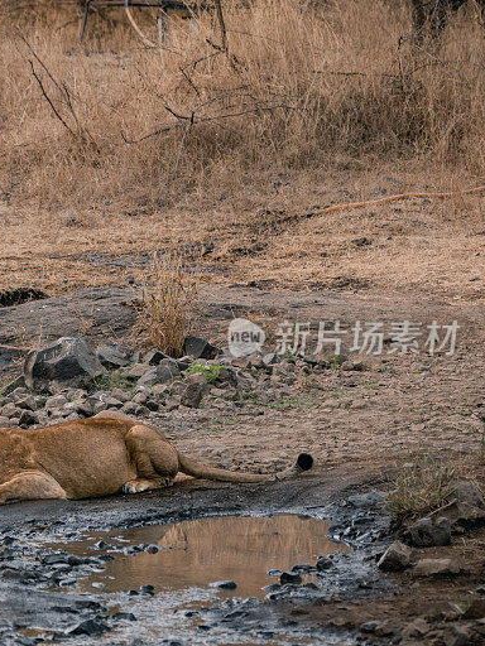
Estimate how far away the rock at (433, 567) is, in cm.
923.4
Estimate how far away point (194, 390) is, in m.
15.219
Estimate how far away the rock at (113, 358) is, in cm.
1658.6
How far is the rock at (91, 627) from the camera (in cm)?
847.7
